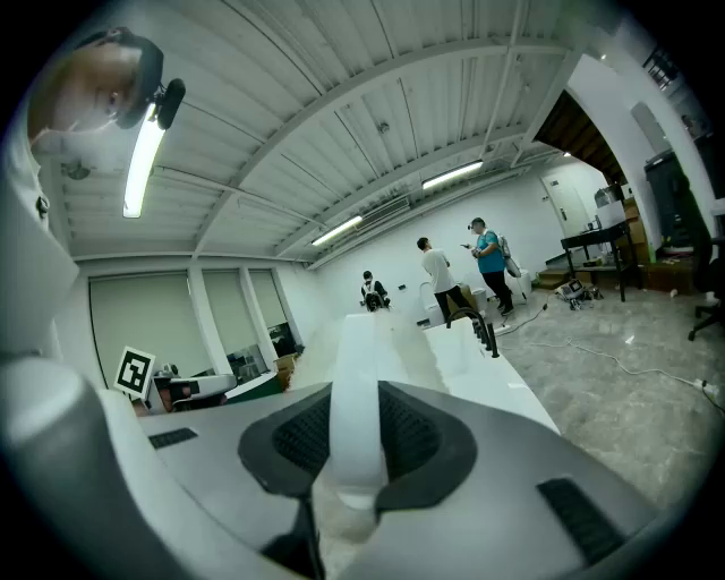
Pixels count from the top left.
Operator: From point (x=485, y=335), how far is point (x=357, y=168)? In metres, please.
Robot: 2.73
Operator: Work out which of point (x=357, y=168) and point (x=247, y=279) is closer to the camera.
Robot: point (x=357, y=168)
Operator: Camera-to-point (x=330, y=211) range? In metres, please.
Robot: 2.99
